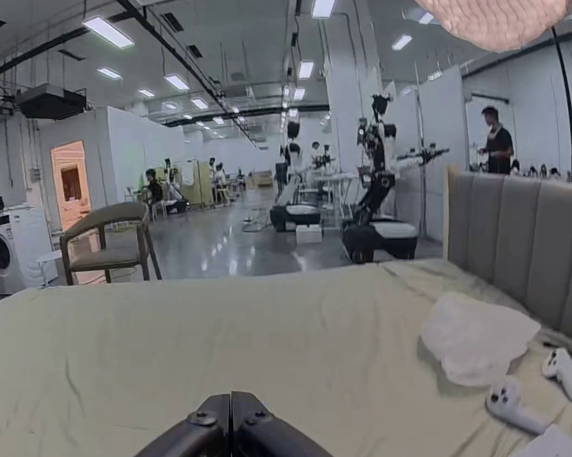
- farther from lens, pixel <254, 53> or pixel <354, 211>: pixel <254, 53>
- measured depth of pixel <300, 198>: 4.85 meters
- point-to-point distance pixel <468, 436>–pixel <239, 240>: 3.99 meters
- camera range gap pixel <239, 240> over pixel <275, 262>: 1.14 meters
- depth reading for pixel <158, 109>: 7.79 meters
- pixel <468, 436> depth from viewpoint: 0.36 meters
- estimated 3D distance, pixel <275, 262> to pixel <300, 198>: 1.96 meters
